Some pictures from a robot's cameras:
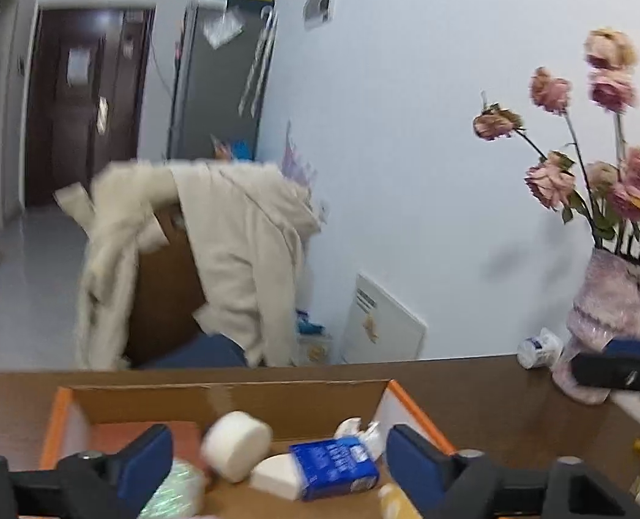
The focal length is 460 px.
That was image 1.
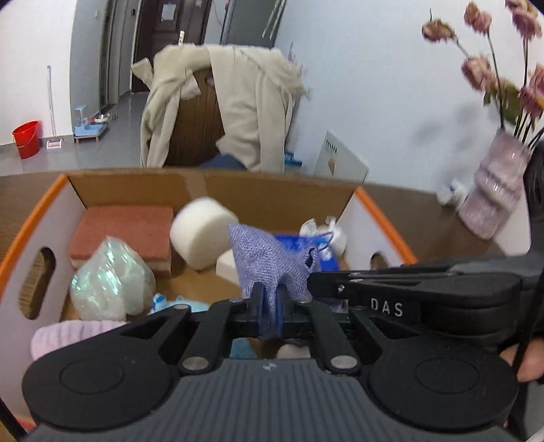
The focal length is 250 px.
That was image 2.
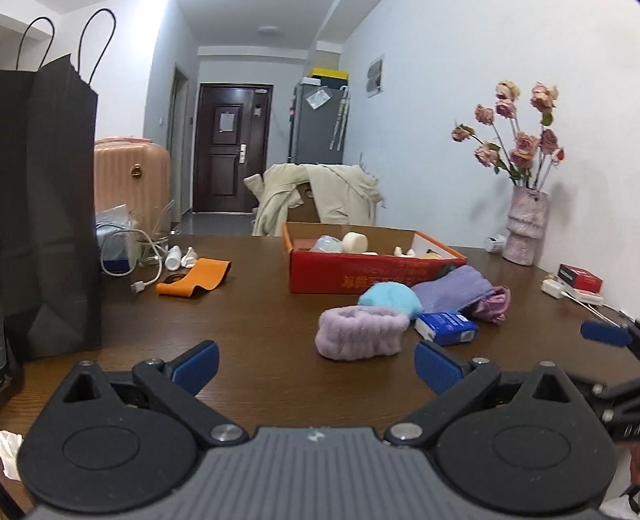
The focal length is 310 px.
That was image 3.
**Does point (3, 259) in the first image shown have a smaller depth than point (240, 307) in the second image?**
No.

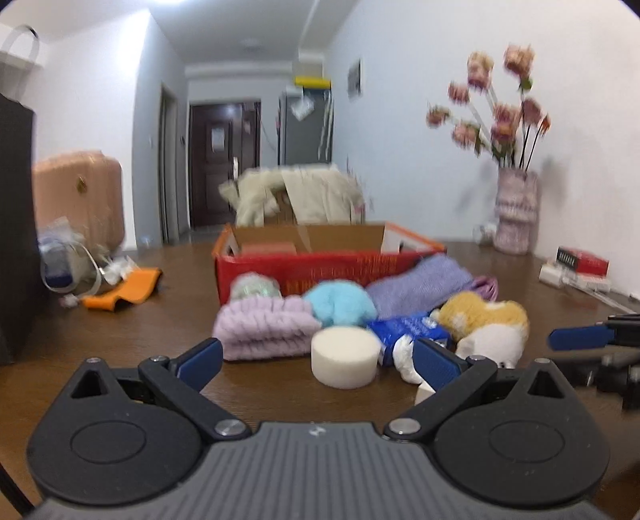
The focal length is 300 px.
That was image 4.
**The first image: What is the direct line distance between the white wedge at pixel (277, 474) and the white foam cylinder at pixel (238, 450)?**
0.044 meters.

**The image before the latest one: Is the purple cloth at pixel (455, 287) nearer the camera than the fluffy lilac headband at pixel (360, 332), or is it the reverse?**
The fluffy lilac headband.

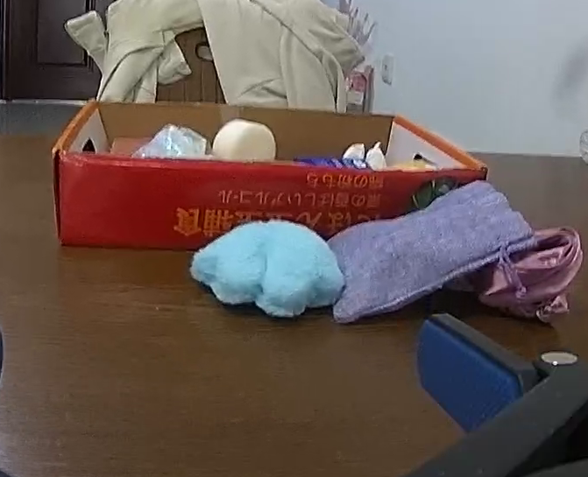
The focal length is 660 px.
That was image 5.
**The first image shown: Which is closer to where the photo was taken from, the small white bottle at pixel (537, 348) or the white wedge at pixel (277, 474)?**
The white wedge.

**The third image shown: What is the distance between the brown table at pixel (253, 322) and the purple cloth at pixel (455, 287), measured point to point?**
0.309 meters.

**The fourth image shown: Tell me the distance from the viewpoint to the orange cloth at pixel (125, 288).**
0.393 meters.

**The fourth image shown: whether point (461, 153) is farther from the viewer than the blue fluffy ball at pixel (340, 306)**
Yes.

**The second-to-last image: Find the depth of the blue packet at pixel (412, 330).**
0.281 meters.

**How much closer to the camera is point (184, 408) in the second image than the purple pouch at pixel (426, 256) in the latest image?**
0.369 meters.

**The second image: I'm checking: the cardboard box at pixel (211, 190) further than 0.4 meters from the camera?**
No.

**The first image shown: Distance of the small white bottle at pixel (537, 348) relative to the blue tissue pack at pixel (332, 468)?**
0.494 meters.

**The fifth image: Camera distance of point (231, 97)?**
1.288 meters.

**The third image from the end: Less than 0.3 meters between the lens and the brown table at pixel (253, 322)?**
No.

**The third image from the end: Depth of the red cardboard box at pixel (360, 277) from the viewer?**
0.502 meters.

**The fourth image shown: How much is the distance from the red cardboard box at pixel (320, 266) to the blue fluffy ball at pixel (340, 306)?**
0.084 meters.

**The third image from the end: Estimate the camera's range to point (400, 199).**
1.908 meters.

